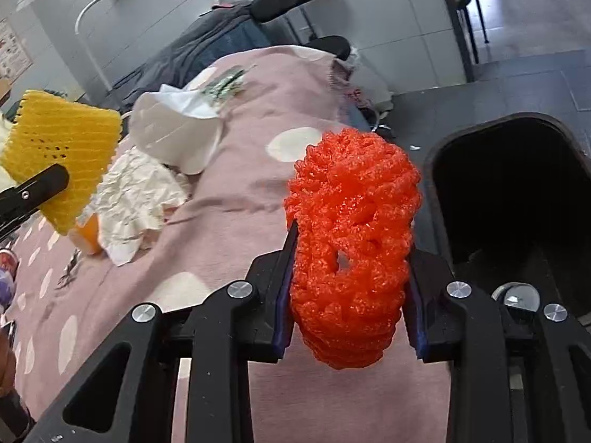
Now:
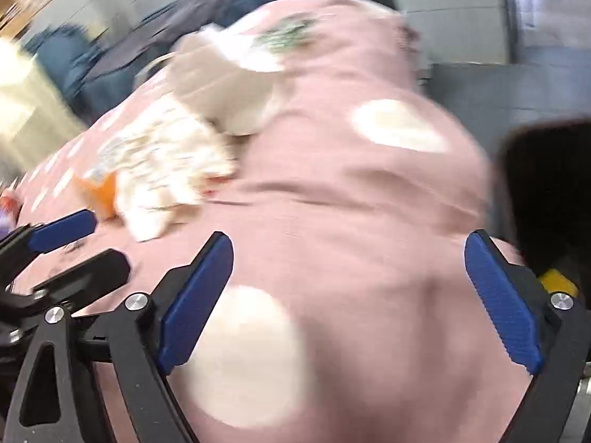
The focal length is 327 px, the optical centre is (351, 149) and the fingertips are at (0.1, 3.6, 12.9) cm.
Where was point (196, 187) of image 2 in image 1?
[158, 216]
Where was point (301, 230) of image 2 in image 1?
[222, 230]
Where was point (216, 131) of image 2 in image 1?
[175, 173]
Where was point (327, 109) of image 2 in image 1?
[250, 141]
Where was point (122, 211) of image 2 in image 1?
[104, 245]
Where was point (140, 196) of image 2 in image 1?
[117, 231]
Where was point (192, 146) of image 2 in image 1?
[154, 184]
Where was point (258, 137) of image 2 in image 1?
[204, 172]
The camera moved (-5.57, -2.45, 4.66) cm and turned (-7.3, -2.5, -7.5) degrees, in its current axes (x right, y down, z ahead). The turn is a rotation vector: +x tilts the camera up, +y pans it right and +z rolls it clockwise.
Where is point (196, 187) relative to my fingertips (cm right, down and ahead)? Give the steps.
Same point in image 1: (158, 216)
Lens distortion: too large to triangulate
Estimated depth: about 23.7 cm
Right of the camera: about -12.3 cm
Down from the camera: about 3.1 cm
From the fingertips = (right, down, depth) - fingertips = (-12.3, 3.1, 23.7) - (0.1, 3.6, 12.9) = (-12.4, -0.5, 10.8) cm
Would closing now pinch that exact spot? no
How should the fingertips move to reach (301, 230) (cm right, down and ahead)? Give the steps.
Same point in image 1: (222, 230)
Lens distortion: too large to triangulate
Estimated depth: about 16.2 cm
Right of the camera: about -2.5 cm
Down from the camera: about 4.2 cm
From the fingertips = (right, down, depth) - fingertips = (-2.5, 4.2, 16.2) - (0.1, 3.6, 12.9) = (-2.6, 0.6, 3.3) cm
Would closing now pinch that exact spot? no
